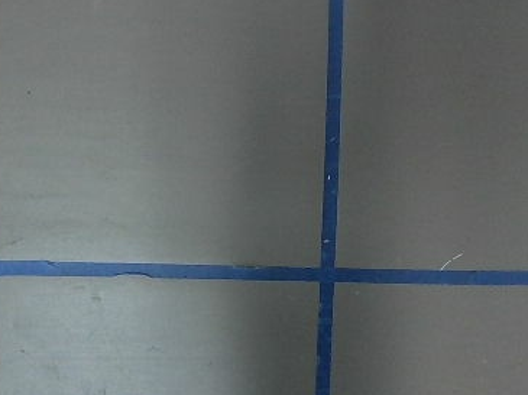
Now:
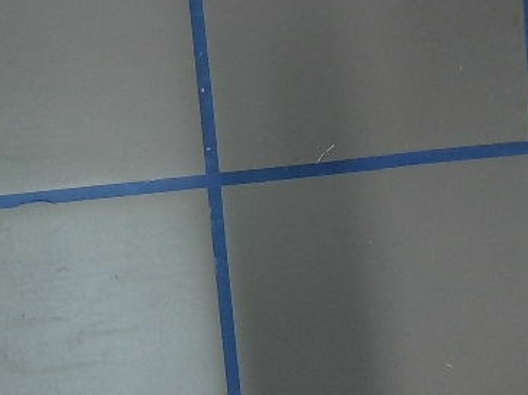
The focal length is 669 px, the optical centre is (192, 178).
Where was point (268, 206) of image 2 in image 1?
[382, 309]
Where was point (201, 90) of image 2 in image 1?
[328, 178]
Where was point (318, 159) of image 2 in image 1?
[443, 267]
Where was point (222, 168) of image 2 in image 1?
[338, 263]
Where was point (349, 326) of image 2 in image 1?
out of view
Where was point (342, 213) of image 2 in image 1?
[459, 326]
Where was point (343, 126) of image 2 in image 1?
[474, 235]
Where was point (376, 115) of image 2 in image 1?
[511, 227]
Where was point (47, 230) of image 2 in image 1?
[141, 306]
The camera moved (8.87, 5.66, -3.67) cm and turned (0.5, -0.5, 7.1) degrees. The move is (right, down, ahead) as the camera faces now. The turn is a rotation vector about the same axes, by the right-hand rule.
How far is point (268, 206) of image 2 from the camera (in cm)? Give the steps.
Match in image 1: (382, 309)
Lens distortion: small
Corrected for the turn = (382, 309) rotated by (-0.5, 0.5, -7.1) degrees = (404, 290)
Disparity in x = 404 − 268 = 136 px
Pixels from centre = 404 − 192 = 212 px
Depth = (focal length × move right − pixels from centre × move ahead) ÷ disparity = (669 × 8.87 − 212 × (-3.67)) ÷ 136 = (5934.03 − (-778.04)) ÷ 136 = 6712.07 ÷ 136 = 49.4 cm
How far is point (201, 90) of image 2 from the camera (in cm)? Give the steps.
Match in image 1: (328, 178)
Lens distortion: small
Corrected for the turn = (328, 178) rotated by (-0.5, 0.5, -7.1) degrees = (333, 167)
Disparity in x = 333 − 201 = 132 px
Pixels from centre = 333 − 192 = 141 px
Depth = (focal length × move right − pixels from centre × move ahead) ÷ disparity = (669 × 8.87 − 141 × (-3.67)) ÷ 132 = (5934.03 − (-517.47)) ÷ 132 = 6451.5 ÷ 132 = 48.9 cm
